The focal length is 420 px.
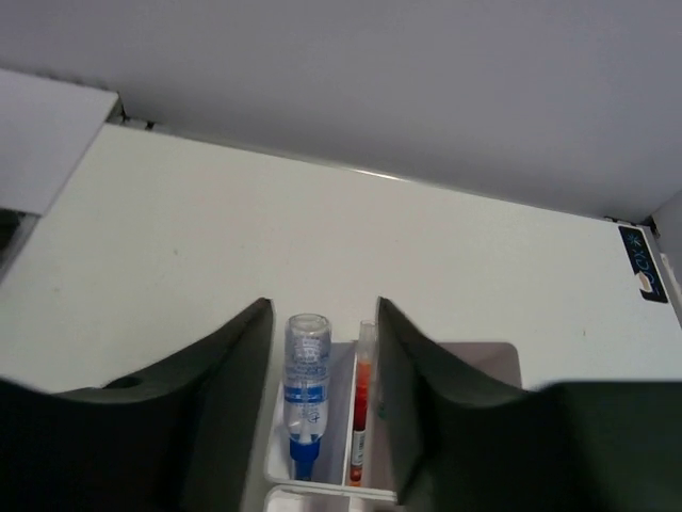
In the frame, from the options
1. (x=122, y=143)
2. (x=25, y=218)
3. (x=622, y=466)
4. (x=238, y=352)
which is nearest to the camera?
(x=622, y=466)

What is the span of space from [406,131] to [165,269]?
326 mm

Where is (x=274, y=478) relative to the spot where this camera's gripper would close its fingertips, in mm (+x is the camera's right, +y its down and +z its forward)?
(-35, 117, 108)

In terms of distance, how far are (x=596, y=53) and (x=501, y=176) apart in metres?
0.179

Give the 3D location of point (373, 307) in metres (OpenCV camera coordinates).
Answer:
(0.032, 0.045, 0.416)

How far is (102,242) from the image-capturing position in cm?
40.1

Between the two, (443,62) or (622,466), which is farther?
(443,62)

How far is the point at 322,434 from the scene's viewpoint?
0.987 feet

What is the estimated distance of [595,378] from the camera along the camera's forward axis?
1.373 feet

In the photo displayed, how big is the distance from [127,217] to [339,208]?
0.731 feet

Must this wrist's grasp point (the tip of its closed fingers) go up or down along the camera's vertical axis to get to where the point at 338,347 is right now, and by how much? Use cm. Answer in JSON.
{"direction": "down", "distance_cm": 4.5}

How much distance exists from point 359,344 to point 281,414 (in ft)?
0.271

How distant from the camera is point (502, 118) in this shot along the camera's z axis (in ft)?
1.619

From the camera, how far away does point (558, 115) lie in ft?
1.584

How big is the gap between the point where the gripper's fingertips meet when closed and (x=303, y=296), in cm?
26.2

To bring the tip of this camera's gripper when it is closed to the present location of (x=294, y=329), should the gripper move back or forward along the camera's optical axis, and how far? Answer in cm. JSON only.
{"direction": "forward", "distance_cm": 13.1}

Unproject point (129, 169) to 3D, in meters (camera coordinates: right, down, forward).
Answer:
(-0.232, -0.102, 0.454)

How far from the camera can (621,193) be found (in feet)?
1.874

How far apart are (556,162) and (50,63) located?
24.98 inches

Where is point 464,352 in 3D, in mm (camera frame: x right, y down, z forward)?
(86, 63, 291)

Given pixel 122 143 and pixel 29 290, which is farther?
pixel 122 143

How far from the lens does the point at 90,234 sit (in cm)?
40.4

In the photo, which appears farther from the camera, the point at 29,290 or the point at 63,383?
the point at 29,290

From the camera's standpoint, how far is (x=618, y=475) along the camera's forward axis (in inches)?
1.16

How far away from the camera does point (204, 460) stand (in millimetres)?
80

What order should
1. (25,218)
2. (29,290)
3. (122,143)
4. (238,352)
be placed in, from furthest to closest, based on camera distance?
(122,143) > (25,218) > (29,290) > (238,352)

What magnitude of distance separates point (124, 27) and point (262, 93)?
0.516ft
